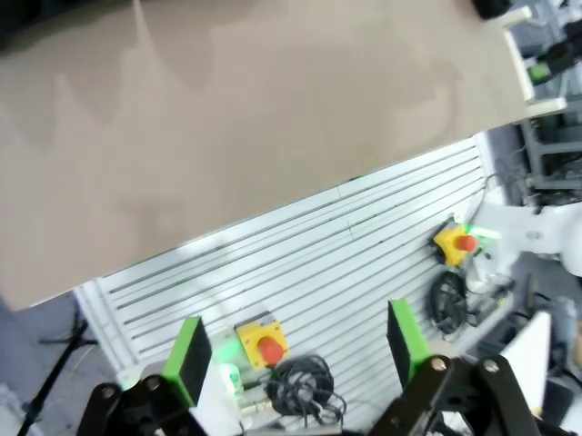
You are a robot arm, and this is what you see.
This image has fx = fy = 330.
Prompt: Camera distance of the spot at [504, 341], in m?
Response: About 2.110m.

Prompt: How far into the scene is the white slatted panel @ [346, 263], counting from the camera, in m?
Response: Roughly 0.671m from the viewpoint.

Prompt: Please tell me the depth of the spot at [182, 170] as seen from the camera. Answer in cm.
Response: 40.8cm from the camera.

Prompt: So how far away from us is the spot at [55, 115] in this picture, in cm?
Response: About 33.6cm.

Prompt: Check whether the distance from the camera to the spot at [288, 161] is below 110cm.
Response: yes

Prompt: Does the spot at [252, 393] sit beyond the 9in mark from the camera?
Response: yes

